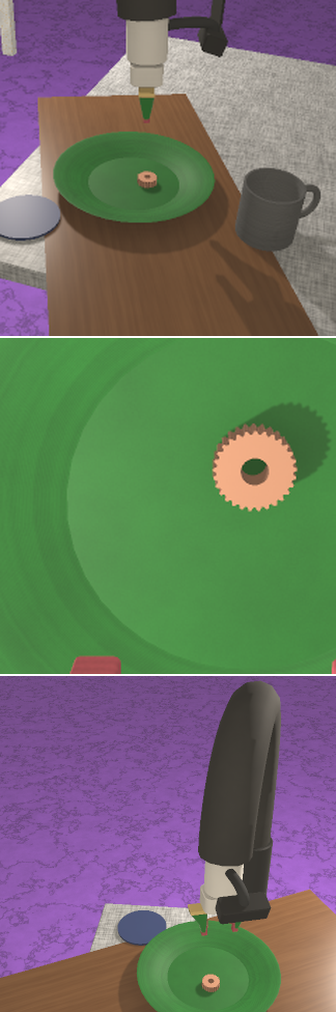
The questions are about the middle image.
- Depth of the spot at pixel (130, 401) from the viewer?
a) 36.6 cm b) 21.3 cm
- b) 21.3 cm
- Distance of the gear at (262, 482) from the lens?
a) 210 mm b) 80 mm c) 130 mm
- a) 210 mm
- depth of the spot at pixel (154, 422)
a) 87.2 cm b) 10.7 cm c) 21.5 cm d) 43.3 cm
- c) 21.5 cm
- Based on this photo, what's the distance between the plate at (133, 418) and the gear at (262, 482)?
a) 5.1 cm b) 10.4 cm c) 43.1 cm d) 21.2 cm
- a) 5.1 cm
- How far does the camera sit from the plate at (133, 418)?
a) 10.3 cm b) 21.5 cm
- b) 21.5 cm
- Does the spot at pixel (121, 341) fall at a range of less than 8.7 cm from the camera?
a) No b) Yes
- a) No
